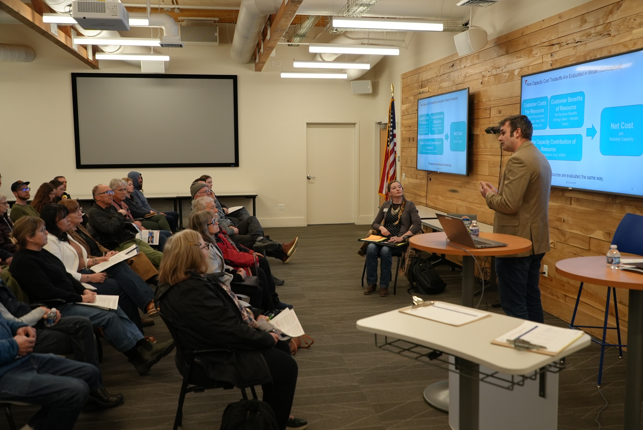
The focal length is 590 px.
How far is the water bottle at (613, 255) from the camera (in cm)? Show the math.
Endpoints: (614, 244), (613, 268)
True span ≈ 12.1 cm
Span in the image = sqrt((614 - 613)^2 + (268 - 244)^2) = 24 px
Depth = focal length * true span / span in the image = 590 * 12.1 / 24 = 297.5 cm
